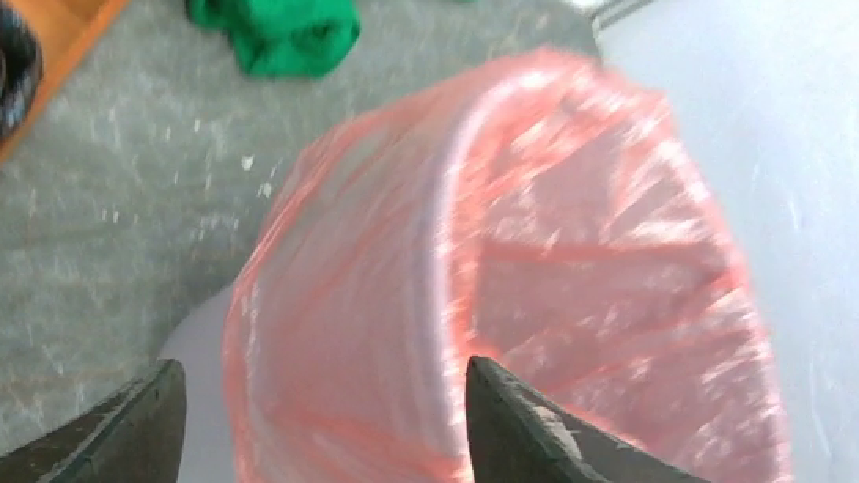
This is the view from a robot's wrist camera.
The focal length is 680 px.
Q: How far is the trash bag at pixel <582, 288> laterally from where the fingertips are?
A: 0.140 m right
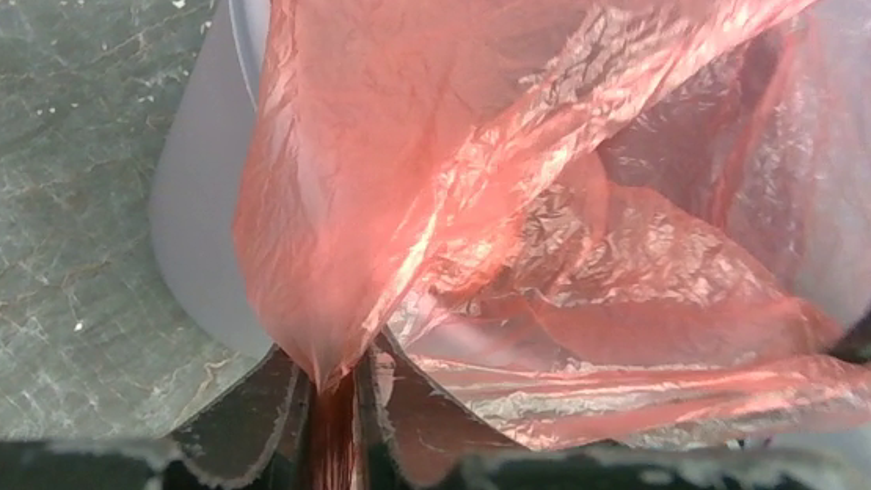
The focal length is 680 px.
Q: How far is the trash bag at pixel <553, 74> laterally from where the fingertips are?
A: 0.056 m right
